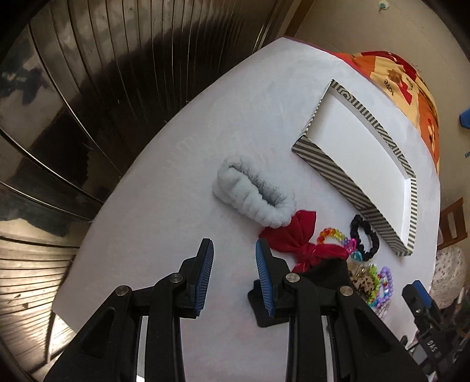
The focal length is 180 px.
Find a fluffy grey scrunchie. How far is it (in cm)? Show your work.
Position in the image: (242, 186)
Edges: (219, 168), (291, 216)
Size in the image = √((291 - 219)² + (216 - 168)²) = 87 px
Physical size ≈ 7.8 cm
Distance from the camera = focal length × physical size / size in the image = 180 × 7.8 / 87 = 16.1 cm
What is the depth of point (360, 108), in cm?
29.0
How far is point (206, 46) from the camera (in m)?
0.29
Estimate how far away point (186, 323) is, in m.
0.15
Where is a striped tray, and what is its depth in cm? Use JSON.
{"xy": [304, 147], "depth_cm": 21.5}
